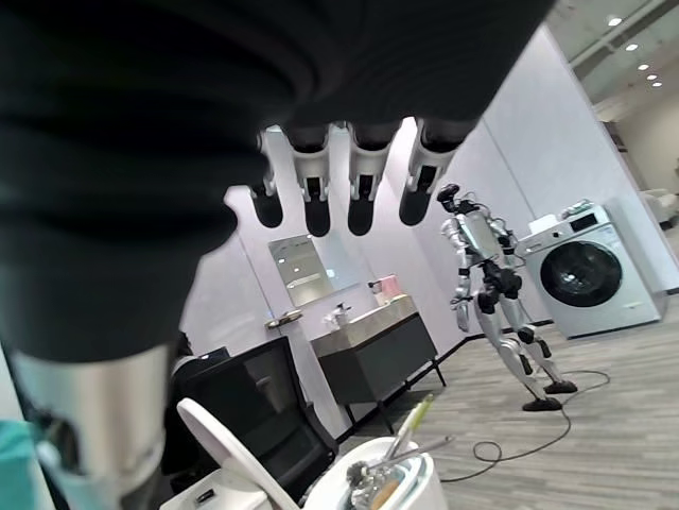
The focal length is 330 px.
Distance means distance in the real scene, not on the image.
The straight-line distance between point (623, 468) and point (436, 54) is 1.545 m.
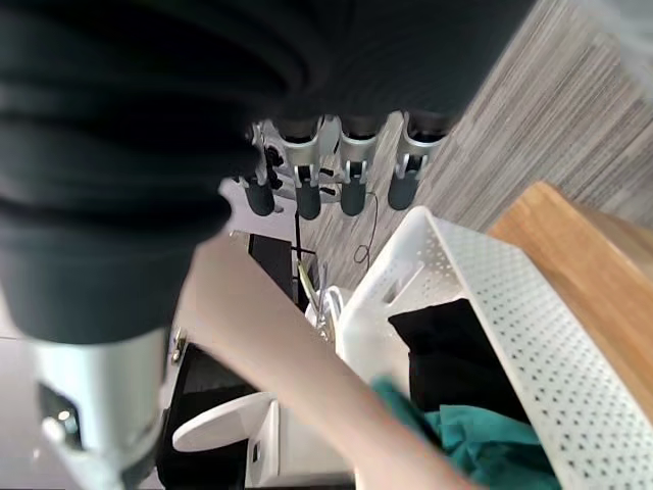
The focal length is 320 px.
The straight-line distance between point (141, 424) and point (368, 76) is 0.112 m.
